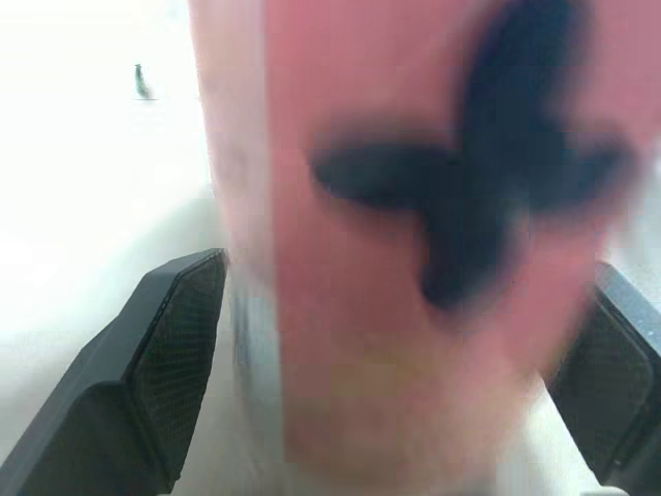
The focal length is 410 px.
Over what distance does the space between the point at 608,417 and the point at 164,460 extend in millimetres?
72

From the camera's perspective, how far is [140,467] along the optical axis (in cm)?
6.2

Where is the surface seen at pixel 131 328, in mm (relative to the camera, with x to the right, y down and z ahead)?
(-31, 12, 62)

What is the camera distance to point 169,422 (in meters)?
0.066

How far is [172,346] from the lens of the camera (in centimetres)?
6.7

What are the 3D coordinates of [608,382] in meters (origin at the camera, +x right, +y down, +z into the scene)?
(0.044, 0.022, 0.064)

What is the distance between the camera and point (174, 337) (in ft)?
0.222

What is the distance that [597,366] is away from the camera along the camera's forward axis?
66mm

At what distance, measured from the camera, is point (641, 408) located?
60 millimetres

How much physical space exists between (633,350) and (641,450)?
0.051 ft

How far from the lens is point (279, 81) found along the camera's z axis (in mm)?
46

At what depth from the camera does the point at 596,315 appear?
6.5 cm

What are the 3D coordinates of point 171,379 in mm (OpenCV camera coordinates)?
(-26, 22, 67)

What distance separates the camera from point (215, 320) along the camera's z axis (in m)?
0.086
